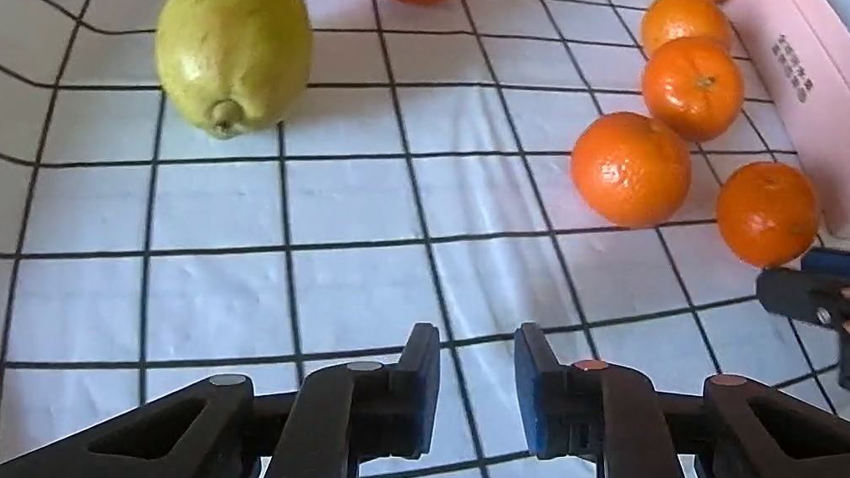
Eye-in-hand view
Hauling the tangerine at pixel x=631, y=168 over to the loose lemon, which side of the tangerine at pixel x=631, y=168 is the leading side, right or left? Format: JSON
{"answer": "left"}
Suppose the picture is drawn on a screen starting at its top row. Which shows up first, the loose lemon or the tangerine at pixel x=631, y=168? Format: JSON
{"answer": "the loose lemon"}
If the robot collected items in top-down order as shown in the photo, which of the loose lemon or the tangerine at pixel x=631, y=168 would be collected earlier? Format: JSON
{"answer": "the loose lemon"}
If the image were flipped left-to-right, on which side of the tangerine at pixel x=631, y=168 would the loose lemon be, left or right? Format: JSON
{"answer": "right"}
